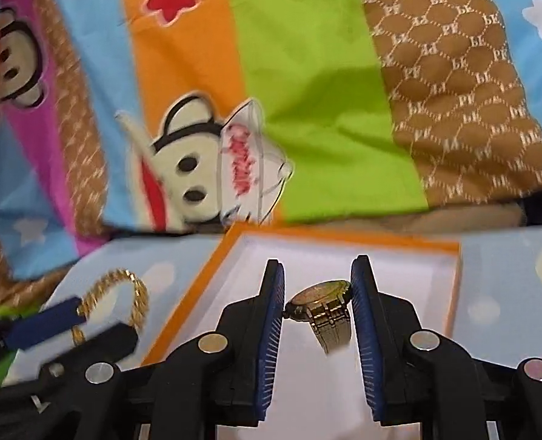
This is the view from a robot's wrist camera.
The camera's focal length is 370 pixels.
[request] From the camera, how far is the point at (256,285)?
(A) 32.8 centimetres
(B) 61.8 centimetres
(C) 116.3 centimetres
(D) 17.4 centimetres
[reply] (A)
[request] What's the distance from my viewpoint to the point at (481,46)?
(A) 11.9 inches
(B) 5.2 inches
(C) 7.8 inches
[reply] (A)
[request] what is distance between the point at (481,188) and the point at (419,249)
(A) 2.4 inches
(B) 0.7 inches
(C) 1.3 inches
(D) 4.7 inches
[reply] (D)
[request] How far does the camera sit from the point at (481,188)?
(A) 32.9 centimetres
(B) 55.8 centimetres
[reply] (A)
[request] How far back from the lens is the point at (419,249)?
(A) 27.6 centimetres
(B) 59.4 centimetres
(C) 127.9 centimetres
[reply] (A)
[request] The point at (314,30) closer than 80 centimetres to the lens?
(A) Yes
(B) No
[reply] (A)
